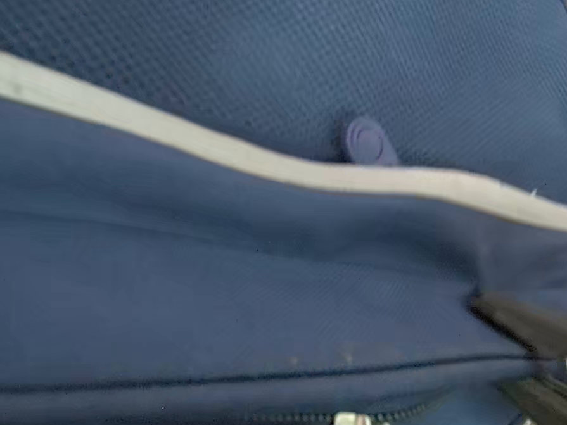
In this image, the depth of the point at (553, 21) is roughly 160 millimeters.
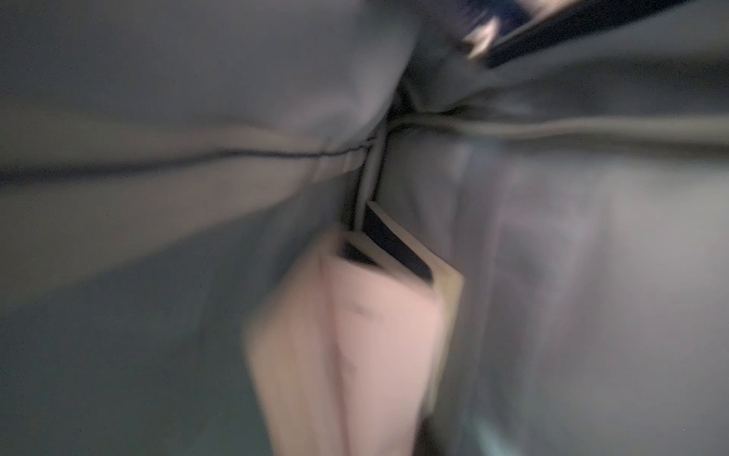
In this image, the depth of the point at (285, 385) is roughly 66 millimeters.
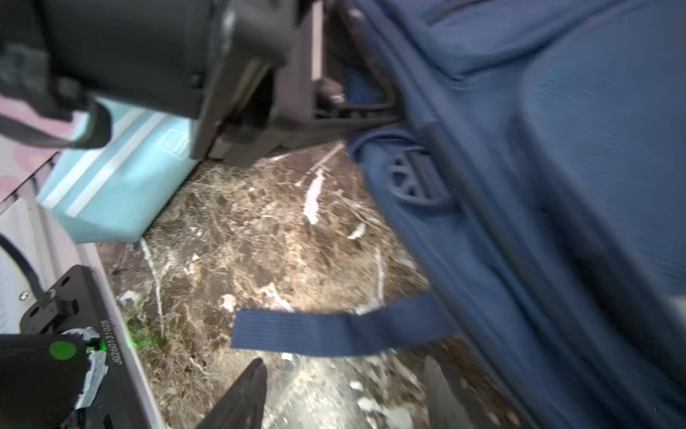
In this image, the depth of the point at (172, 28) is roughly 64 millimeters.
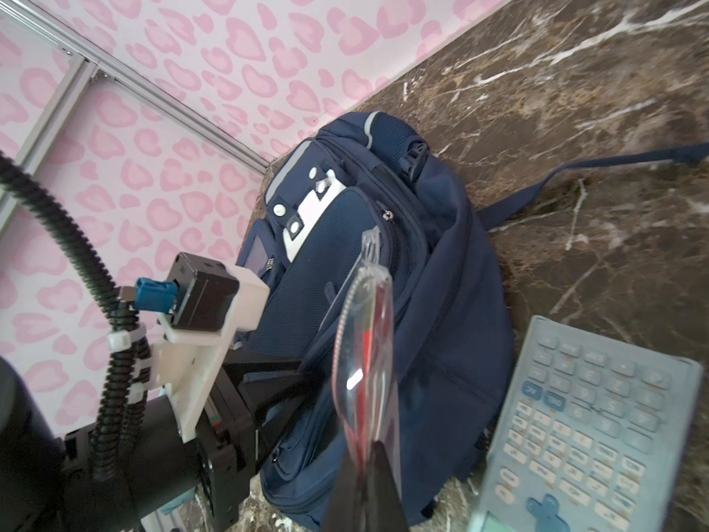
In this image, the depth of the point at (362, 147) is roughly 365 millimeters.
